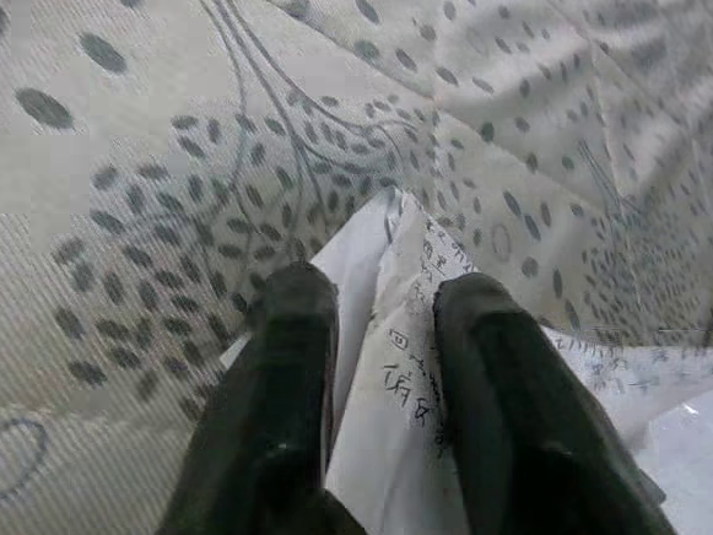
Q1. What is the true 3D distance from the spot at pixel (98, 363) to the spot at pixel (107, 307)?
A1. 0.009 m

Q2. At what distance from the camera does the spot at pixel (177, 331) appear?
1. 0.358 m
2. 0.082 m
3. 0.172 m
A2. 2

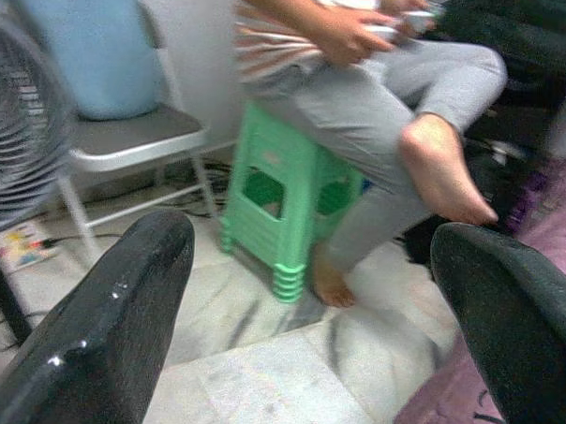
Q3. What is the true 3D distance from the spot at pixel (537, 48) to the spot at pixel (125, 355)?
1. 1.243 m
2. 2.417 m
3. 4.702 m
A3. 1

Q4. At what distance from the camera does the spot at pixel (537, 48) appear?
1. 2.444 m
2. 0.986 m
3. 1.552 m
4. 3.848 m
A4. 2

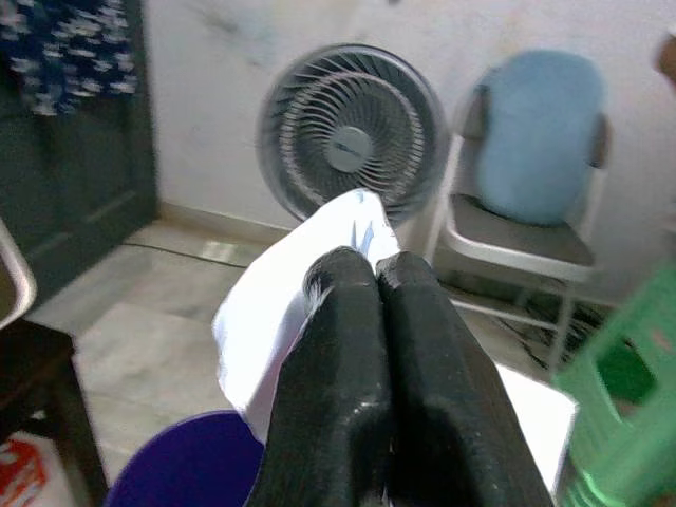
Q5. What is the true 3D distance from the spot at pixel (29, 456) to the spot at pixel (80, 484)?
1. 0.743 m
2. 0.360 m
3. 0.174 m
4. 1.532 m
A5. 3

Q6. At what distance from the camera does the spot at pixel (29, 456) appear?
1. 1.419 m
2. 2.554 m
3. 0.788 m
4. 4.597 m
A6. 3

